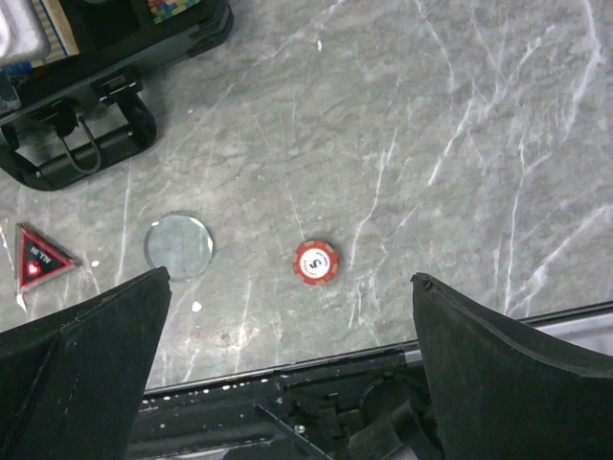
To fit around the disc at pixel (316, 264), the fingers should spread 40 millimeters.
